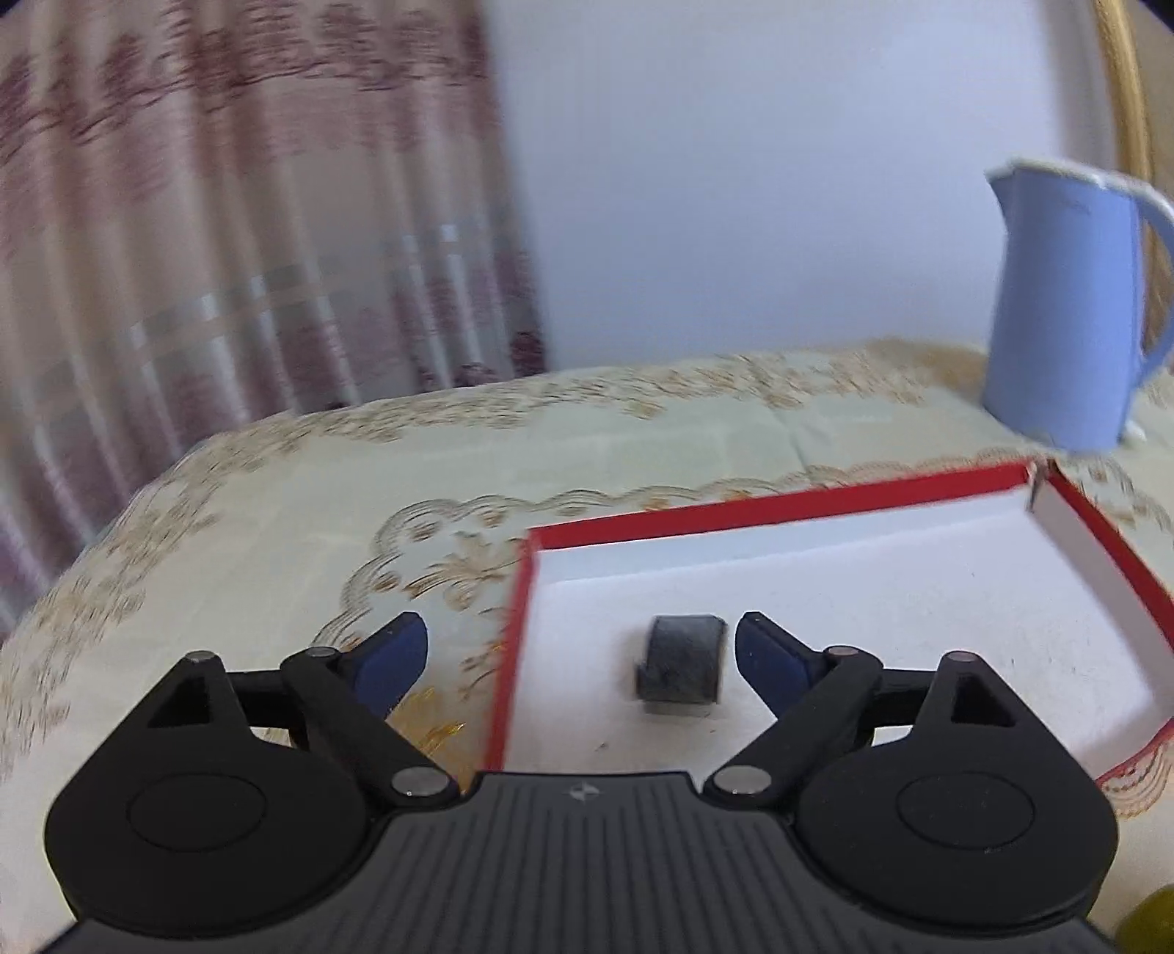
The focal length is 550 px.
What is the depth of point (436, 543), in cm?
34.0
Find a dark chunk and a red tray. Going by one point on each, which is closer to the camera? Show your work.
Dark chunk: pixel (681, 664), depth ≈ 21.0 cm
Red tray: pixel (770, 505), depth ≈ 27.4 cm
Comparison: 21.0 < 27.4
Answer: dark chunk
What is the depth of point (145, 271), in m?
0.573
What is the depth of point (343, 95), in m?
0.717
